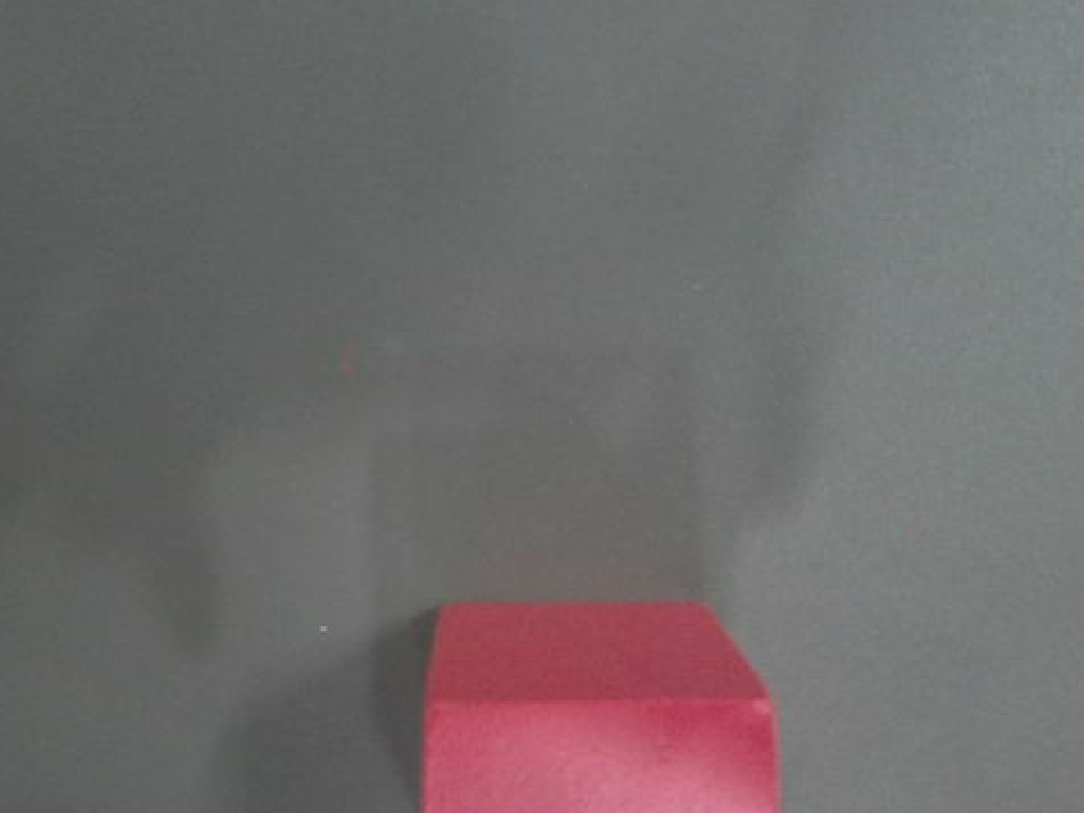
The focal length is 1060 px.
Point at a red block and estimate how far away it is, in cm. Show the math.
Location: (597, 736)
Edges: (424, 750), (775, 750)
Apparent size = 775 - 424 = 351 px
Actual size ≈ 5.2 cm
Depth = focal length · actual size / apparent size = 1060 · 5.2 / 351 = 15.7 cm
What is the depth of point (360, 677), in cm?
20.0
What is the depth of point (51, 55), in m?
0.195
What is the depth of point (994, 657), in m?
0.198
